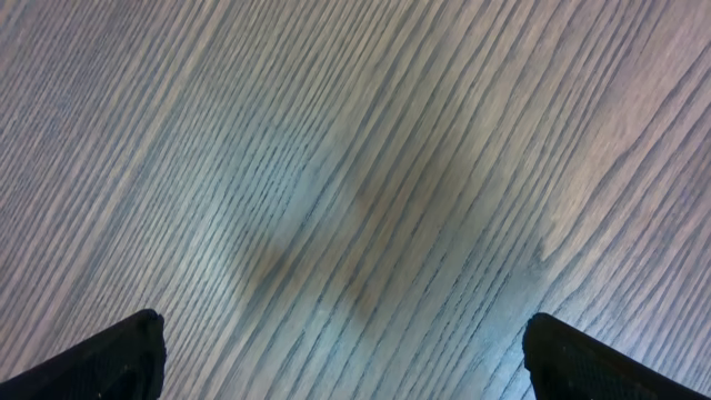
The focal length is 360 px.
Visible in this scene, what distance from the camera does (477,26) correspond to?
0.640ft

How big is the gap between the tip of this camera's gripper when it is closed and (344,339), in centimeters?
10.7

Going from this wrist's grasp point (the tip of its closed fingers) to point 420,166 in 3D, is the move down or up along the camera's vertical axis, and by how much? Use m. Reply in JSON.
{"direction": "up", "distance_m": 0.052}

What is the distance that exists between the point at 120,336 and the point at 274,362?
0.430ft

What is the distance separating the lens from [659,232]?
19.4 cm

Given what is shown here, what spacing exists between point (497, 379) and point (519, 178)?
0.358 feet

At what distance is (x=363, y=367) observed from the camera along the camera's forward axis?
0.193 m

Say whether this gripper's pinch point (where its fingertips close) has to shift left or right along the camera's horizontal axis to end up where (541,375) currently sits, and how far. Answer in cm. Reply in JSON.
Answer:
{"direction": "right", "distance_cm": 4.6}

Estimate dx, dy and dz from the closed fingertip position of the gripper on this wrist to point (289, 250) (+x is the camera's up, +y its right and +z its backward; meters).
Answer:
(0.007, -0.034, -0.099)

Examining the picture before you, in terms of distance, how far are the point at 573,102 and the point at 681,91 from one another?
0.060 m

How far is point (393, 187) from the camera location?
0.194 meters

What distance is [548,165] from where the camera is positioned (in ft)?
0.638

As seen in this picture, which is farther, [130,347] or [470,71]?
[470,71]

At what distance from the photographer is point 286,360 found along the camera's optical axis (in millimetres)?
193

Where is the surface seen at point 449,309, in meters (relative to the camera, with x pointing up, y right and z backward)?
(-0.060, 0.052, -0.194)

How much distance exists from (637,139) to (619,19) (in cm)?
6.6

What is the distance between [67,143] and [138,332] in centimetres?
16.6

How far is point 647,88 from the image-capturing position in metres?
0.195

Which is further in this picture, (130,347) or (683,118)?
(683,118)

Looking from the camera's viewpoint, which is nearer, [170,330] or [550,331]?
[550,331]

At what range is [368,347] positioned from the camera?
0.193 metres

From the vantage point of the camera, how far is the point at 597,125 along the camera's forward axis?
0.195 metres

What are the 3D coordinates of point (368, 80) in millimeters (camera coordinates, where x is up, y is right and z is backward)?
(64, 9, -195)

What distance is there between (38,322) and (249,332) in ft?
0.376

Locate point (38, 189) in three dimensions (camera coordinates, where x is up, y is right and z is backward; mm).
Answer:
(5, -171, -194)
